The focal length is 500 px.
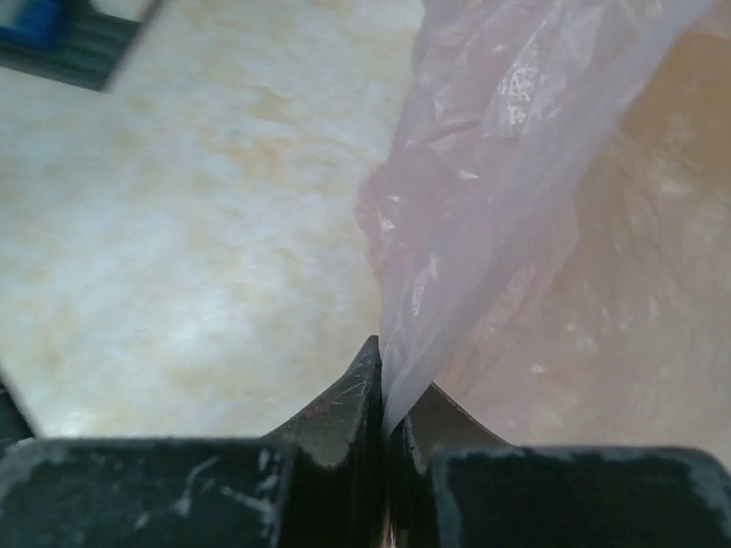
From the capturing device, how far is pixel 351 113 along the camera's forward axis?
0.370m

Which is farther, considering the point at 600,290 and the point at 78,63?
the point at 78,63

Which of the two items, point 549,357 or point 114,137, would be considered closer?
point 549,357

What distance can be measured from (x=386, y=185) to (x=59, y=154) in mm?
241

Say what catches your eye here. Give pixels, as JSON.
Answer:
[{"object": "bag", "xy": [487, 172]}]

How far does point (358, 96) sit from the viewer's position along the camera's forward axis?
375 mm

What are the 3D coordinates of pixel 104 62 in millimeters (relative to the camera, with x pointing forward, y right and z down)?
(391, -199, -162)

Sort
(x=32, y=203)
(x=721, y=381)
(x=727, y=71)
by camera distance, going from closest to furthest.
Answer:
(x=721, y=381)
(x=727, y=71)
(x=32, y=203)

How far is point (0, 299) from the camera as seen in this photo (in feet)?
1.093

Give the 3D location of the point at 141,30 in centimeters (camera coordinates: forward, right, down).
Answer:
(40.9, -18.0, -19.6)

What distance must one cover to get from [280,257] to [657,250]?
0.247 meters

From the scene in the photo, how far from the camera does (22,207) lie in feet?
1.171

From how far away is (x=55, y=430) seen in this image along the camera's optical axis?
11.84 inches

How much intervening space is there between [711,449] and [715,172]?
0.595ft

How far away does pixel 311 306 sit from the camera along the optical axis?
0.319 metres

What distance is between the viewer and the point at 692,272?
0.303 m

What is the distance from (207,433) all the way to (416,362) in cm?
22.1

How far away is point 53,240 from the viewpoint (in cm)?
34.6
